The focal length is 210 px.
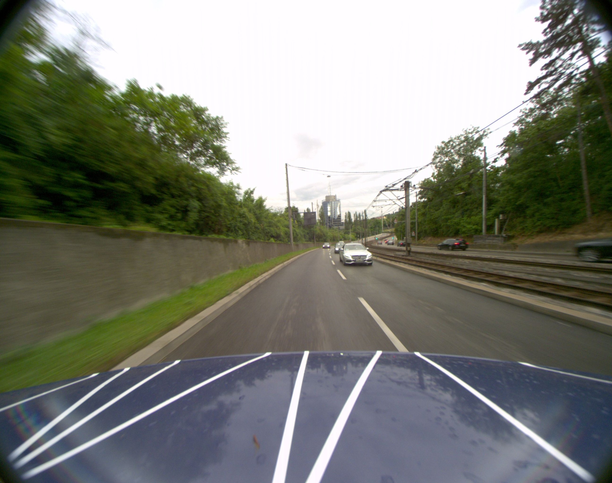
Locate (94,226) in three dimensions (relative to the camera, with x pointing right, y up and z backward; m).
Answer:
(-5.25, 0.44, -5.31)

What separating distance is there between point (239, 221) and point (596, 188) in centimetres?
2746

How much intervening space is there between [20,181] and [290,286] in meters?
6.86

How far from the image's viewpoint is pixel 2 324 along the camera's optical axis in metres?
2.51

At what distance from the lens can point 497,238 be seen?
78.7ft

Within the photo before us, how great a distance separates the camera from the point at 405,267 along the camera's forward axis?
12.0 metres

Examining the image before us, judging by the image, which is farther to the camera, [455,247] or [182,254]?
[455,247]

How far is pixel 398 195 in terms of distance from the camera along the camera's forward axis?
55.0ft

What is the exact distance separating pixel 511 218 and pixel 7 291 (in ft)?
120

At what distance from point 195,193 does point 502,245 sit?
2932 cm

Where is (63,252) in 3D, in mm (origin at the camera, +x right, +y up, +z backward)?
(-3653, -132, -3226)

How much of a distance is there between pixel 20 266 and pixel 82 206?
11.4 feet

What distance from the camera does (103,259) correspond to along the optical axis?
382 centimetres

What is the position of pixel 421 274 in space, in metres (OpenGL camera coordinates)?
(4.95, -1.32, -9.31)

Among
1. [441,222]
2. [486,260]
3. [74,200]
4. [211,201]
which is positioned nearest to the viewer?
[74,200]

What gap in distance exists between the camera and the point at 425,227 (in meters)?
44.9

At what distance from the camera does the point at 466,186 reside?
28.5m

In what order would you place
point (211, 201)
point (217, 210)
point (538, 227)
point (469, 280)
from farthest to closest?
point (538, 227) → point (217, 210) → point (211, 201) → point (469, 280)

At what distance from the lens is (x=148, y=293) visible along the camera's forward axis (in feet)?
15.4

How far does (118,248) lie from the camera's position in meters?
4.14

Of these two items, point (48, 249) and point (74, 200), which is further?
point (74, 200)

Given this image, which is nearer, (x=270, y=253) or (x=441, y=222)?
(x=270, y=253)

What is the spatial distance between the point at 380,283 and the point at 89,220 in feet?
29.6
